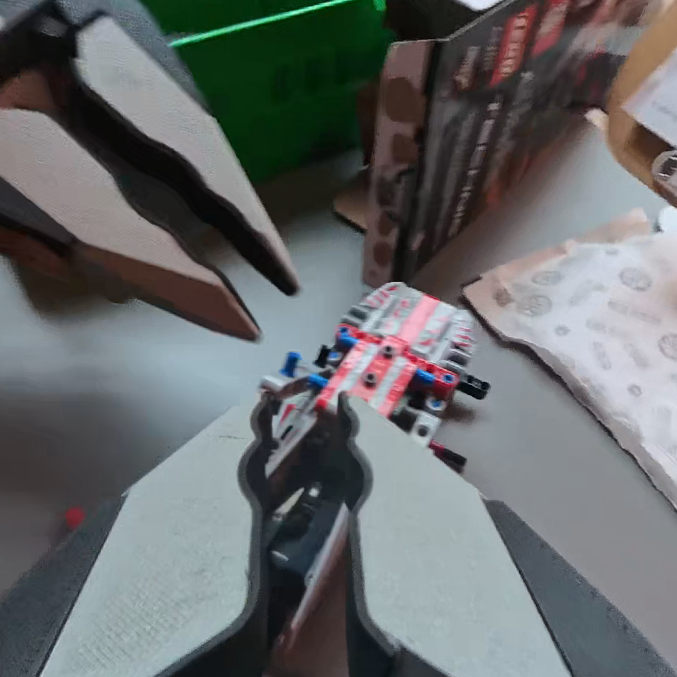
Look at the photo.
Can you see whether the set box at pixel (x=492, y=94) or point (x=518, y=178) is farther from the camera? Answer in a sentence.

Point (x=518, y=178) is the more distant one.

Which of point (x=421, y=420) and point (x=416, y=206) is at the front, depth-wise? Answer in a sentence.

The nearer one is point (x=421, y=420).

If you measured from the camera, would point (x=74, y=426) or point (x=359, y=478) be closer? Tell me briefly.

Closer: point (x=359, y=478)

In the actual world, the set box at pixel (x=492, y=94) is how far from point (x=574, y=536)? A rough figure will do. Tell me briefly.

Best guess: 9 in.

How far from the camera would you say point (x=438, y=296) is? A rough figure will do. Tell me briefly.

Looks like 14 in.

